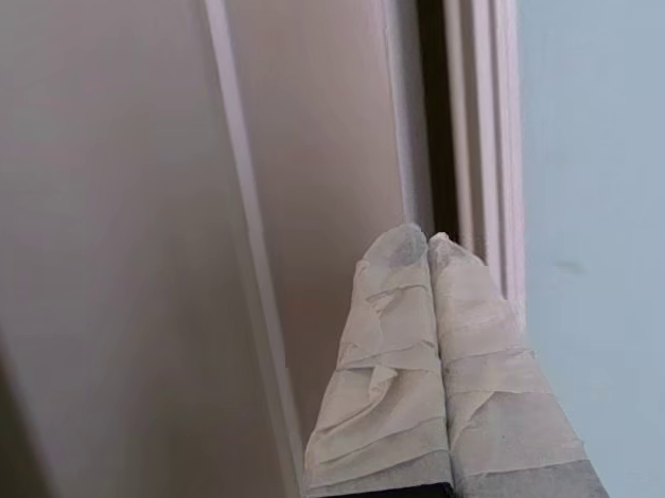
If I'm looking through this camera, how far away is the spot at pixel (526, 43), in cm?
21.9 cm

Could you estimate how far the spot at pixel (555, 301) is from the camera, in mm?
248 mm

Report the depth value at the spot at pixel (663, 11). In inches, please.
8.4 in

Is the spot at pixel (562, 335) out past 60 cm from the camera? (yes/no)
no

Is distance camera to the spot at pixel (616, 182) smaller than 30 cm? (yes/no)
yes

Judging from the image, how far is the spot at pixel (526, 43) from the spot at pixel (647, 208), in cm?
7.1 cm

